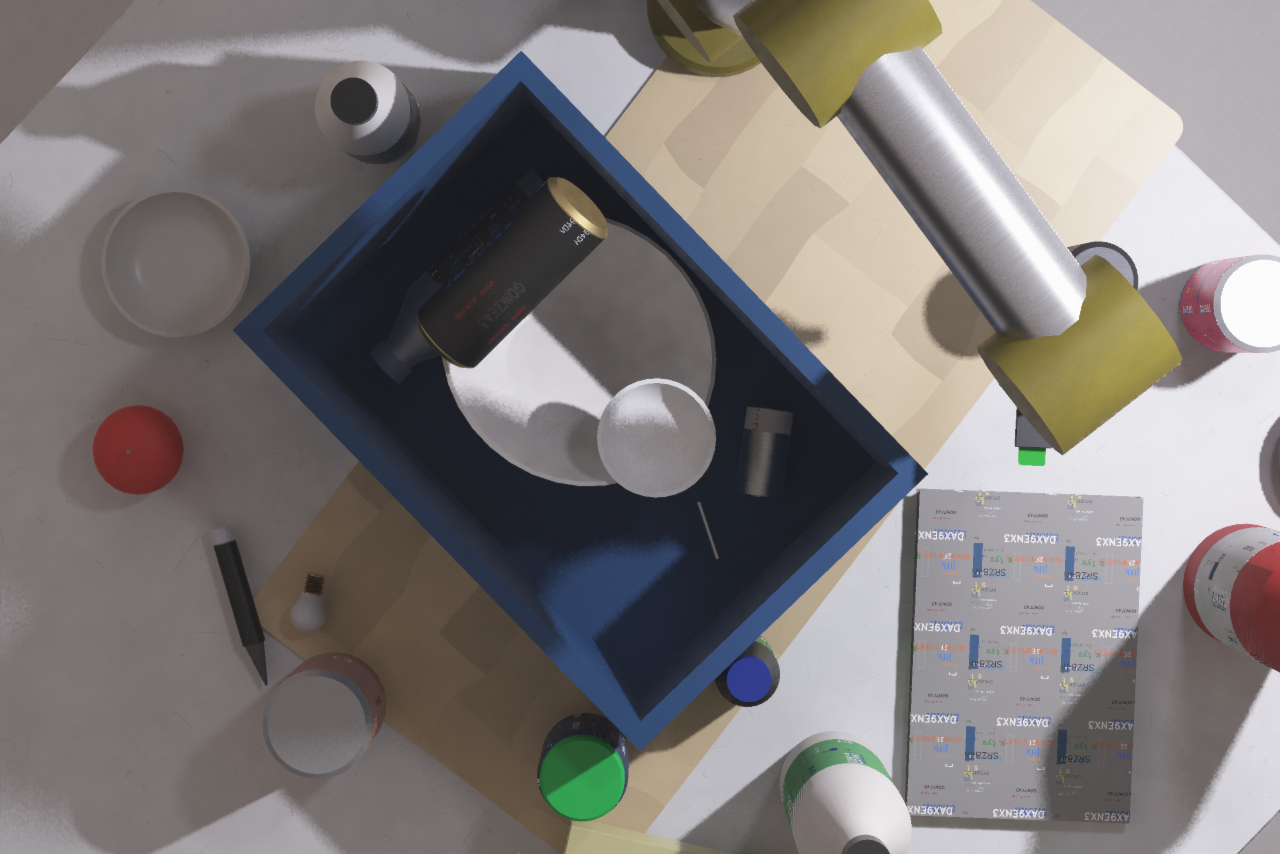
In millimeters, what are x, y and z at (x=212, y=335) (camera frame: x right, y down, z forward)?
(-304, -65, 1947)

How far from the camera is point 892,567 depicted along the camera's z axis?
1952mm

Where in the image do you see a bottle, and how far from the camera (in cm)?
(750, 676), 184.8 cm

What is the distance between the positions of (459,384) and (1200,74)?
1247mm

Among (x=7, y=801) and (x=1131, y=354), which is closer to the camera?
(x=1131, y=354)

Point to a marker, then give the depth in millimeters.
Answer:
(240, 596), 1936 millimeters

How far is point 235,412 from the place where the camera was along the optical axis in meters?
1.949

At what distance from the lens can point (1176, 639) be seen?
1954mm

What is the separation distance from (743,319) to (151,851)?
570mm

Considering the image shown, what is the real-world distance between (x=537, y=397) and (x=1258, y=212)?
3.916 ft

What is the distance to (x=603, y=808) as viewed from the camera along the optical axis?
1845 mm

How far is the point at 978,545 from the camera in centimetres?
193.5

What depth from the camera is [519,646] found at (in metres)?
1.951

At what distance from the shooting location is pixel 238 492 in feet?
6.399

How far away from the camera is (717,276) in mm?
1773

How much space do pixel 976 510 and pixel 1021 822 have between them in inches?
8.96

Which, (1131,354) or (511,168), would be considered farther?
(511,168)

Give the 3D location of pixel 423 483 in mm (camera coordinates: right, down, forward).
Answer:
(-146, 38, 1843)

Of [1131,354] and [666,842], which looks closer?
[1131,354]
